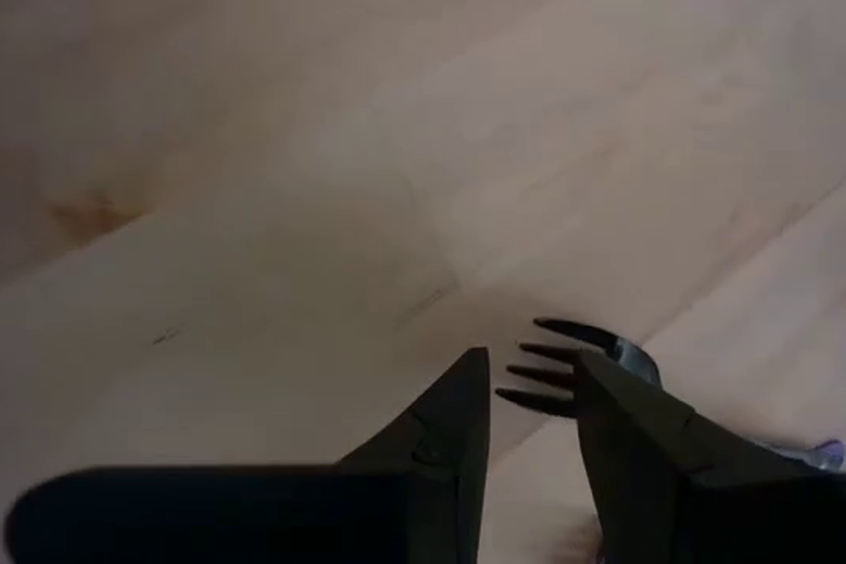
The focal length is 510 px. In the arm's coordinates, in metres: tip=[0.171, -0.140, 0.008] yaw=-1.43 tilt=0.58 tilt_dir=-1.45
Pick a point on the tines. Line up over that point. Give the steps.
Tines: pixel (549, 373)
Where the gripper would land: (496, 343)
Offset right in the picture: about 0.015 m
Offset up in the picture: about -0.013 m
Picture right, in the arm's axes = (cos(yaw), sin(yaw)) = (cos(-1.43), sin(-1.43)) = (0.140, -0.990)
Picture up, in the arm's axes = (-sin(yaw), cos(yaw)) = (0.990, 0.140)
Move = offset right * picture right + offset up * picture up = 0.015 * (0.140, -0.990) + (-0.013) * (0.990, 0.140) = (-0.011, -0.017) m
New position = tip + move = (0.171, -0.140) + (-0.011, -0.017) = (0.160, -0.157) m
Length of the move = sqrt((-0.011)^2 + (-0.017)^2) = 0.02025 m
Lined up before moving (within 0.02 m)? 0.02025 >= 0.02, so no
